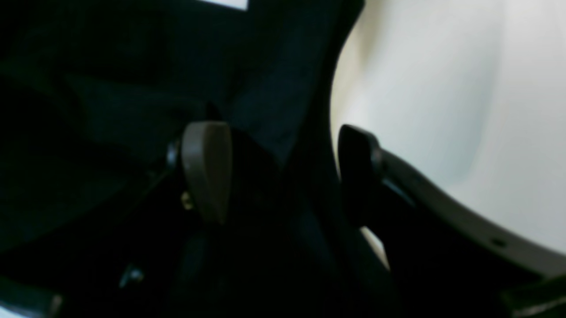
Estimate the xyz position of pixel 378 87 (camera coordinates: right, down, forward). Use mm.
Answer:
(48, -36, 122)

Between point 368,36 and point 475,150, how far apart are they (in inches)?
3.35

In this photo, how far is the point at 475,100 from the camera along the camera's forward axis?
0.130 meters

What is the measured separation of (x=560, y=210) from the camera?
0.456ft

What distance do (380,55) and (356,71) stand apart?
0.015 m

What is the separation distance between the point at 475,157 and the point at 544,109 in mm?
52

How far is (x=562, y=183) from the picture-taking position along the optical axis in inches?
5.46

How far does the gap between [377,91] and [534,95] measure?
0.313ft

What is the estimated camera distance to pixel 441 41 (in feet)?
0.408

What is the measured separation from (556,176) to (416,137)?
0.093 meters

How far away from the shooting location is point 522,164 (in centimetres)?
13.5

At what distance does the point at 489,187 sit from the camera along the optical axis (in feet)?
0.437

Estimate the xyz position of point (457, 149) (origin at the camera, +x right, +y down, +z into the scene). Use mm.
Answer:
(94, -5, 130)

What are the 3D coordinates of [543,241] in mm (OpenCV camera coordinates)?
(151, 48, 138)

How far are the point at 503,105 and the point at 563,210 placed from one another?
0.244 ft

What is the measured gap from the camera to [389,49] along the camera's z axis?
12.1 cm

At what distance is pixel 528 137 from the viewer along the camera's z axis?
13.5 cm

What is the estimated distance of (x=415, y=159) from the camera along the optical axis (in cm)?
12.7
